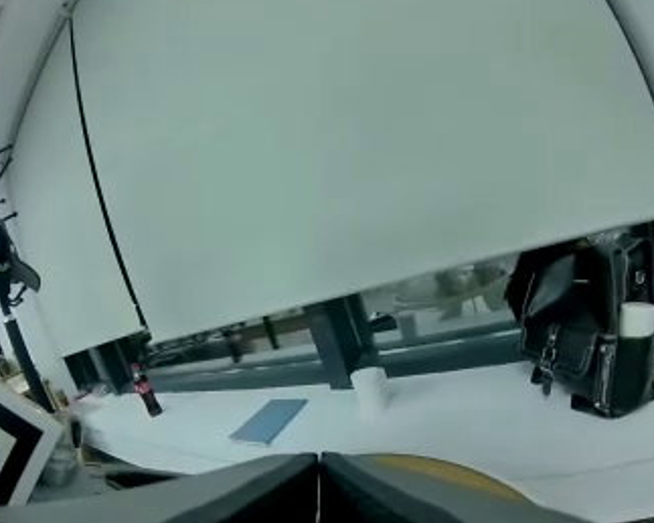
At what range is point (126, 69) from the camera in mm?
989

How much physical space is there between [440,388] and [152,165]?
3.761ft

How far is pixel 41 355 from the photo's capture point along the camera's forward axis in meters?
2.020

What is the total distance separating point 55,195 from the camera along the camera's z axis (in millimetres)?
1433

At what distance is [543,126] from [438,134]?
20.7 centimetres

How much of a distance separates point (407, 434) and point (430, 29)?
2.807 ft

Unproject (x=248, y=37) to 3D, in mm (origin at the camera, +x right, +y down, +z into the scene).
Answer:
(-207, -613, 744)

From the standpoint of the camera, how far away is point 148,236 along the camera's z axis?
3.468ft

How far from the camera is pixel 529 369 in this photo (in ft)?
2.064

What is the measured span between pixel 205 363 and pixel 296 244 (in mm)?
1327

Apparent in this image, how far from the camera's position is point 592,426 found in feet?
1.278

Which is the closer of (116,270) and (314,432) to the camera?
(314,432)

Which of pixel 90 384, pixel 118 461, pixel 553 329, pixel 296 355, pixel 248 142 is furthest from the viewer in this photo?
pixel 90 384

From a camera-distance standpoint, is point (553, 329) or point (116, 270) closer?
point (553, 329)

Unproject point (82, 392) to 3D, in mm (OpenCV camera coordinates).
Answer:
(-2132, 1063, 2061)

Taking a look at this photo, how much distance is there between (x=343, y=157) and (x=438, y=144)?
209 millimetres

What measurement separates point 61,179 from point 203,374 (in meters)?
1.325

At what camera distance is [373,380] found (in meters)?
0.692

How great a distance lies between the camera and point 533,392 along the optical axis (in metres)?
0.548

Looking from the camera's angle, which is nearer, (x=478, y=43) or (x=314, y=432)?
(x=478, y=43)

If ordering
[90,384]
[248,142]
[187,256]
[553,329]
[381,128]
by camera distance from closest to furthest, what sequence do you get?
[553,329] → [381,128] → [248,142] → [187,256] → [90,384]

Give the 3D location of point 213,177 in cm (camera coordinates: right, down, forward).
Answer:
(-32.8, -25.1, 86.7)

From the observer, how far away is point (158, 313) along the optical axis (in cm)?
111.8
